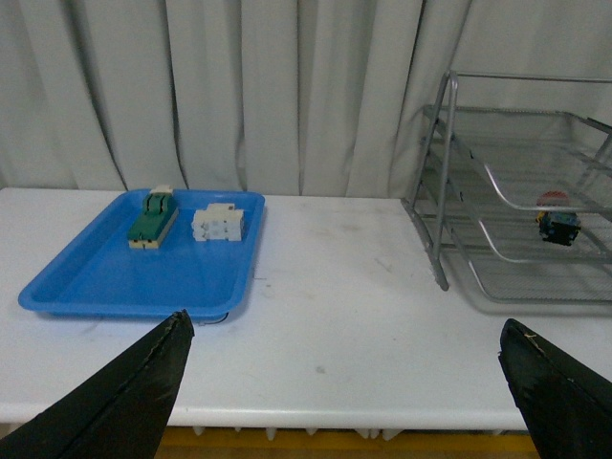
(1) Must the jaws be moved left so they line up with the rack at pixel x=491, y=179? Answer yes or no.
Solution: no
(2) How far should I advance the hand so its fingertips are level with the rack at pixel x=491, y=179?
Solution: Roughly 290 millimetres.
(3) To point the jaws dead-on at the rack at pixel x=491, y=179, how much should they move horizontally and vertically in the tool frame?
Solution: Right by 184 millimetres / down by 76 millimetres.
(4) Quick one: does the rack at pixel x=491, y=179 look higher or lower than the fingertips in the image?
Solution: Higher.
